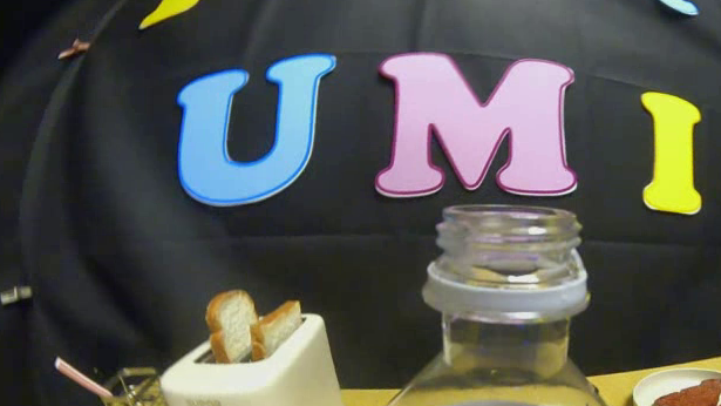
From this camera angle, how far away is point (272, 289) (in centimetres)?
61.3

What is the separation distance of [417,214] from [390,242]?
66mm

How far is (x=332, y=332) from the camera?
596 millimetres

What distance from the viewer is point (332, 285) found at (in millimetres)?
606

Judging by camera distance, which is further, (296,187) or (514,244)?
(296,187)

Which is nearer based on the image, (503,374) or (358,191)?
(503,374)

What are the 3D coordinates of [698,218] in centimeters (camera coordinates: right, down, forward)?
(67.9, -0.9, 57.3)

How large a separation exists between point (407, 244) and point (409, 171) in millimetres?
134

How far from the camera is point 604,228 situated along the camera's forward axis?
0.584 metres

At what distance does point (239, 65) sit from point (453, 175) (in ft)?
1.587

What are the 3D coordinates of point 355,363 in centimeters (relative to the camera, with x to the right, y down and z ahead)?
(-2.0, 29.5, 58.7)

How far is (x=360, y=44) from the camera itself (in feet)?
2.175

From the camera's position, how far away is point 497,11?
2.166 feet

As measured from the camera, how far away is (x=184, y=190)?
0.649 m

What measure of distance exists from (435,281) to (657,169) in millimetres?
758

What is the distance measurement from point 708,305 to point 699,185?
1.034ft

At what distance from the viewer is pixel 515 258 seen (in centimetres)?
6.9

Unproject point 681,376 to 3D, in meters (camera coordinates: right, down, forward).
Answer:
(0.418, 0.250, 0.324)

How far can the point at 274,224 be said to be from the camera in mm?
626

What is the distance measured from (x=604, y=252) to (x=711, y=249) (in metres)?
0.299

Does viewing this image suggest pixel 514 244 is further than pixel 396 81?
No
